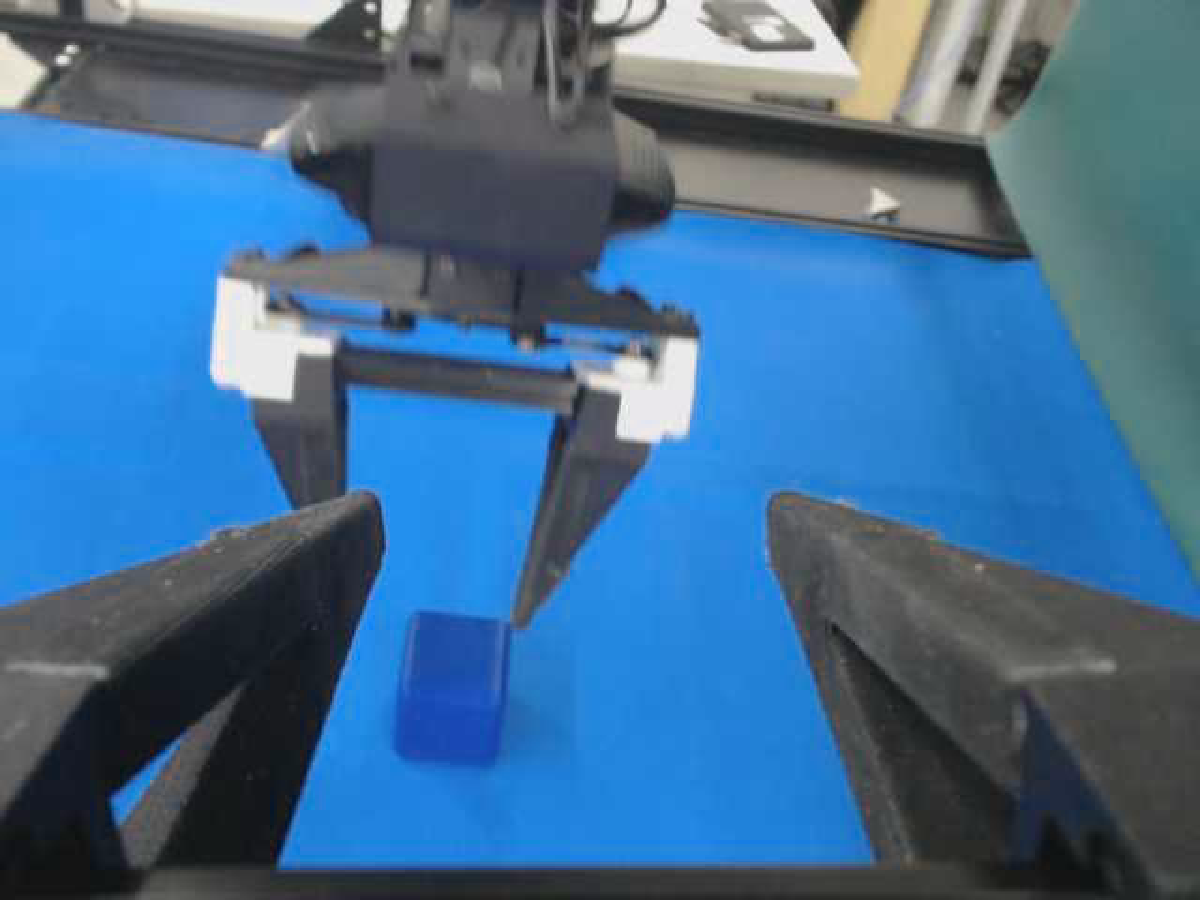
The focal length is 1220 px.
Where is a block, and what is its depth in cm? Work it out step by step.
Position in the image: (452, 689)
Opposite edges: (443, 762), (462, 615)
Size in pixels = sqrt((462 - 443)^2 + (762 - 615)^2) = 148 px
True size: about 5.4 cm
Distance = focal length * true size / size in pixels = 1220 * 5.4 / 148 = 44.5 cm
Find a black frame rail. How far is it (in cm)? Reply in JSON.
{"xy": [807, 179], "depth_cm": 87.6}
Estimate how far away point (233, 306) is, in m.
0.304
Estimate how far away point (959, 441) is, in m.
0.665
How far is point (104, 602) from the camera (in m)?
0.095
